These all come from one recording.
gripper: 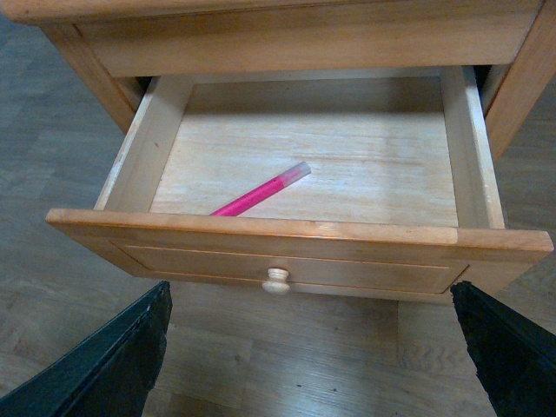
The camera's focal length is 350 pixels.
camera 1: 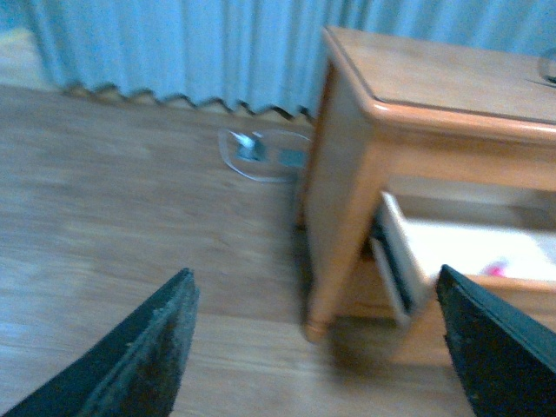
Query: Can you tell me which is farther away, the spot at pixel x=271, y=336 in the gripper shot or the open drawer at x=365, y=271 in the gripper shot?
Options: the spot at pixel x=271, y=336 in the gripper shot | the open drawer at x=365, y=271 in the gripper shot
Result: the spot at pixel x=271, y=336 in the gripper shot
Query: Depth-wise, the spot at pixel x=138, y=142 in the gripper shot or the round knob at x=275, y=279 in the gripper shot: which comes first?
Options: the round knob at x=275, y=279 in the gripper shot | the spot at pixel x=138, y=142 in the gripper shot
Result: the round knob at x=275, y=279 in the gripper shot
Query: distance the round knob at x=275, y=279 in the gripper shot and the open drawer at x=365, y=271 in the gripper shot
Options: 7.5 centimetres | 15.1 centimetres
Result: 7.5 centimetres
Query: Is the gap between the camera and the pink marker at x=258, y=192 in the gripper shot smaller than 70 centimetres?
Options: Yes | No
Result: Yes
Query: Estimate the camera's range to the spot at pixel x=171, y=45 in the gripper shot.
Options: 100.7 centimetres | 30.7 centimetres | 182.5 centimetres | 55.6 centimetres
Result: 30.7 centimetres
